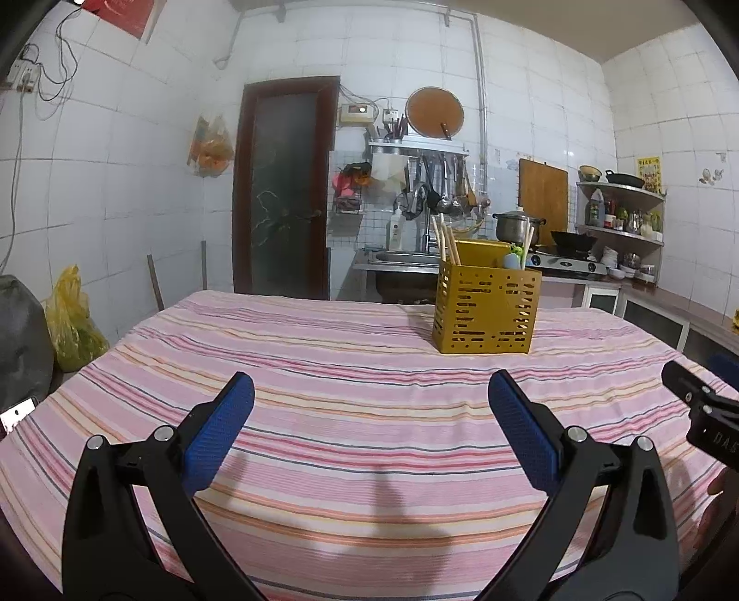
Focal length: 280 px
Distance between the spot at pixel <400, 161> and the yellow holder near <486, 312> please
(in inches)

Roughly 51.8 inches.

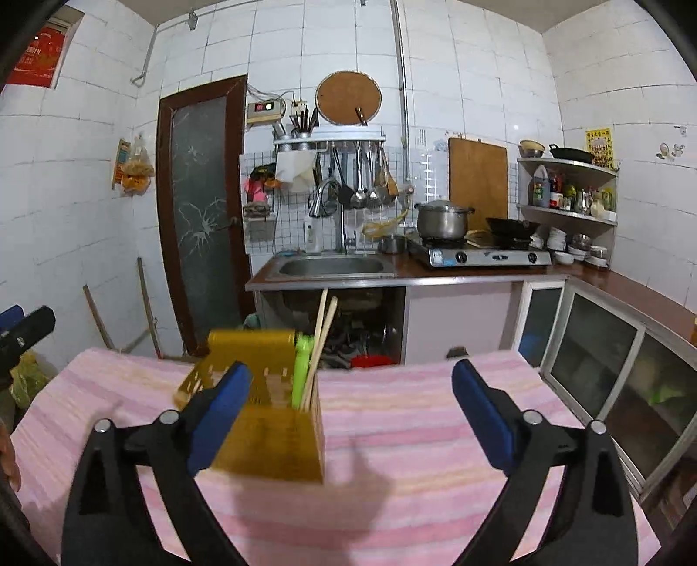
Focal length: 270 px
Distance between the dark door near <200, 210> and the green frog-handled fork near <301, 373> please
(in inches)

Roughly 60.9 inches.

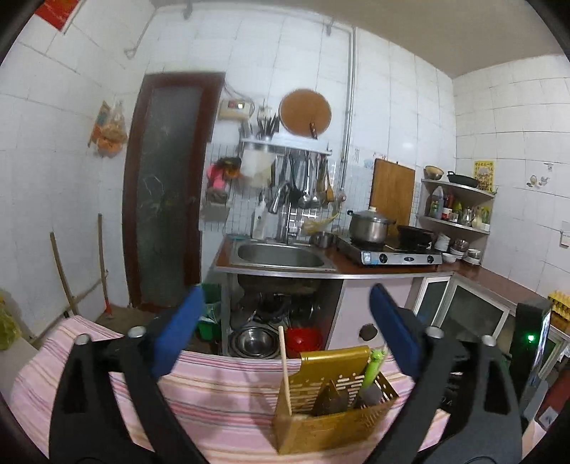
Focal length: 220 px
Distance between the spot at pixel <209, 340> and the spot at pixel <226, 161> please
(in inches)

Roughly 46.5 inches.

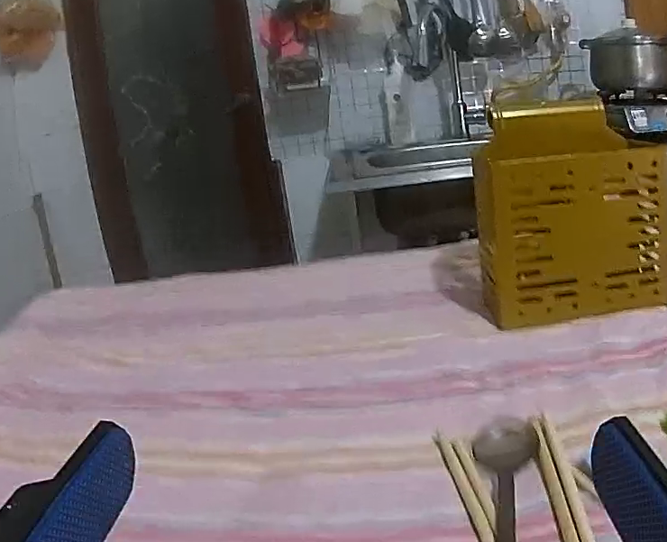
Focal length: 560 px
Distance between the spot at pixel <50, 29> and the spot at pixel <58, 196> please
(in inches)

Roughly 22.9 inches.

